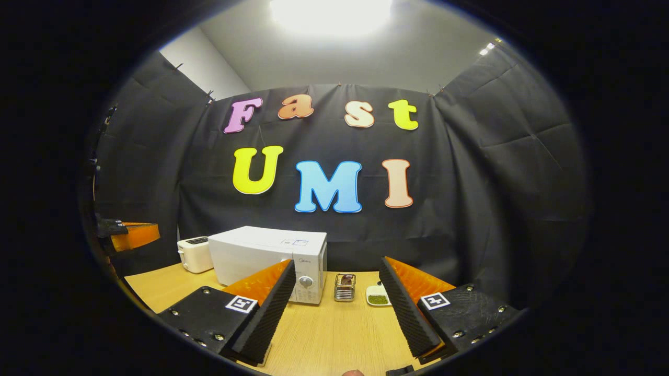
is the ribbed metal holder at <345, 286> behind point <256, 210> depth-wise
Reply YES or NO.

NO.

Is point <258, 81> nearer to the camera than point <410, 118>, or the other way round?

Point <410, 118>.

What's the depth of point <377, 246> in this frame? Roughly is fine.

82 cm.

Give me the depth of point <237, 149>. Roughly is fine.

88 cm.

